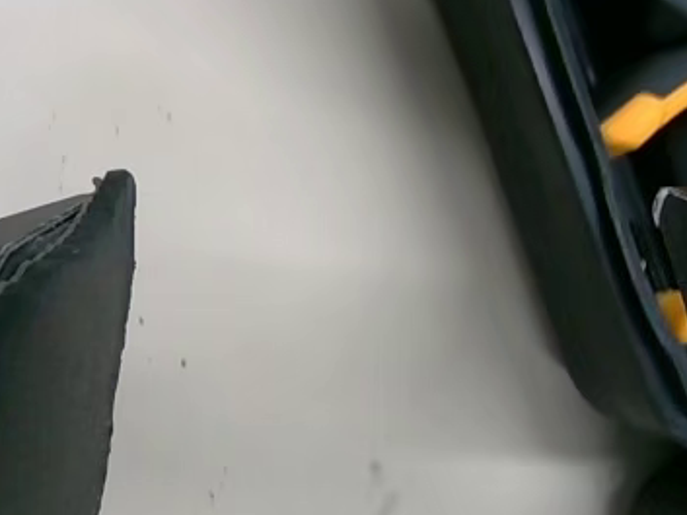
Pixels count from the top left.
I'd like the distance from the camera to the point at (216, 457).

The camera is 12.1 cm from the point at (216, 457).

I'd like the distance from the camera to the point at (224, 436).

The camera is 12.2 cm from the point at (224, 436).

I'd like the distance from the camera to the point at (273, 119).

The camera is 12.6 cm from the point at (273, 119).

I'd like the distance from the camera to the point at (686, 366).

The camera is 12.1 cm from the point at (686, 366).

I'd like the distance from the camera to the point at (137, 22).

The camera is 11.9 cm from the point at (137, 22).

